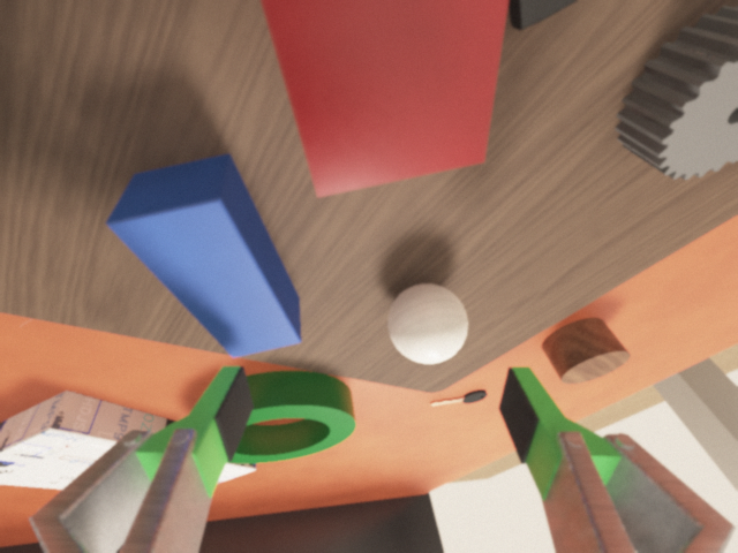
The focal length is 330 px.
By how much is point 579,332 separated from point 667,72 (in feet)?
0.579

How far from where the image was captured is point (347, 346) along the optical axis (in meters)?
0.208

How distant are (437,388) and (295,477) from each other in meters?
0.262

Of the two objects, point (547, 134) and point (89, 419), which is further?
point (89, 419)

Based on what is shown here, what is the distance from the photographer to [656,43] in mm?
106

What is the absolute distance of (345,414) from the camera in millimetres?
230

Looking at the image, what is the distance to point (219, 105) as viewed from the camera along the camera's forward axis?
0.318ft

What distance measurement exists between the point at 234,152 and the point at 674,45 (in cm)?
14.4

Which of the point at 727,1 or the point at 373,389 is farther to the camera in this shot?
the point at 373,389

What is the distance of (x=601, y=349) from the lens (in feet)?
0.731

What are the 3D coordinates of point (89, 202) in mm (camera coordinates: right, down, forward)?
(-95, -25, 111)

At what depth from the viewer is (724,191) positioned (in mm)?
163

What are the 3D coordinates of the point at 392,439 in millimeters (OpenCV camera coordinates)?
(27, 187, 375)

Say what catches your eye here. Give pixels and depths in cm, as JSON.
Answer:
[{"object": "box", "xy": [72, 439], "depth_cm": 18.9}, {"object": "ball", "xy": [428, 324], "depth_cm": 14.7}, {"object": "cylinder", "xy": [584, 350], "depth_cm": 22.7}, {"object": "key", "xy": [466, 398], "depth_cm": 30.8}, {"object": "gear", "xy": [687, 101], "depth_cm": 9.8}, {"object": "cube", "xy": [388, 84], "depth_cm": 6.3}]

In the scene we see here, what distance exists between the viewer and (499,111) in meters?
0.113

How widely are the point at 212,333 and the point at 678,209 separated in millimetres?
230

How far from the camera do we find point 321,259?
0.149m

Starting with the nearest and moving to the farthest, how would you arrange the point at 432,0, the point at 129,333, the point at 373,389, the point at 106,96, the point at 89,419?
the point at 432,0
the point at 106,96
the point at 129,333
the point at 89,419
the point at 373,389
